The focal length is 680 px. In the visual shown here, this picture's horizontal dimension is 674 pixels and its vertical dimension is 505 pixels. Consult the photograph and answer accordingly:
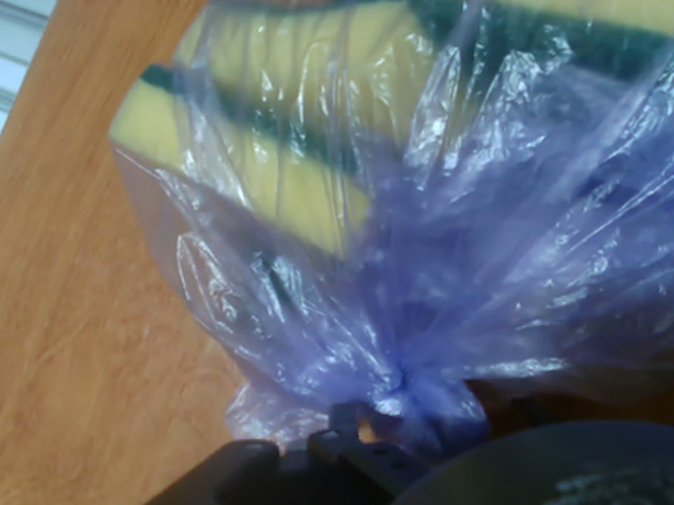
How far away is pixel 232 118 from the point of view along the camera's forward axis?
8.11 inches

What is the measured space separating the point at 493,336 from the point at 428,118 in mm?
64

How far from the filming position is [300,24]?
0.189m

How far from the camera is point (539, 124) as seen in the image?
168mm

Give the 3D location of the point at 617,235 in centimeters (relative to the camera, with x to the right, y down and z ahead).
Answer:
(7.1, -0.4, 17.6)

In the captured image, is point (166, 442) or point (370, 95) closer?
point (370, 95)

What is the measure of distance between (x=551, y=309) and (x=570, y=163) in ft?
0.128

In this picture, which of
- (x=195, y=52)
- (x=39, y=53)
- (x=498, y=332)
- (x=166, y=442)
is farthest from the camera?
(x=39, y=53)

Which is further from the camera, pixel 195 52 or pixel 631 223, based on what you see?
pixel 195 52

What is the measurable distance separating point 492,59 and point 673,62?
0.042 metres

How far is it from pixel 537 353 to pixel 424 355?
33mm

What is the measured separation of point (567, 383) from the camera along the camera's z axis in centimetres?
19.8

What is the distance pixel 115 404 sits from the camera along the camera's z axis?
320 millimetres

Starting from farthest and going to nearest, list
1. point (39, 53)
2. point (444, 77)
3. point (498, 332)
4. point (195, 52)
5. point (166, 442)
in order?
point (39, 53)
point (166, 442)
point (195, 52)
point (498, 332)
point (444, 77)

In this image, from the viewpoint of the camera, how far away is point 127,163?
0.242 meters

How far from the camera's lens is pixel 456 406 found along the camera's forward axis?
7.94 inches

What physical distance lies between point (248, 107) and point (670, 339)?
0.133m

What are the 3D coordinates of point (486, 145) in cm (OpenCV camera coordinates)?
(3.7, -2.6, 17.0)

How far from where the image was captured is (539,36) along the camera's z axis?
16.7 cm

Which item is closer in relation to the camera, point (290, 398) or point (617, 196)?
point (617, 196)

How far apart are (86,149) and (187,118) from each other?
0.145 meters

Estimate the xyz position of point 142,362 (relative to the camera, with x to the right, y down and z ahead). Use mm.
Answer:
(-92, 52, 322)

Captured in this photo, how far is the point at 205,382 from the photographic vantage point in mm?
317
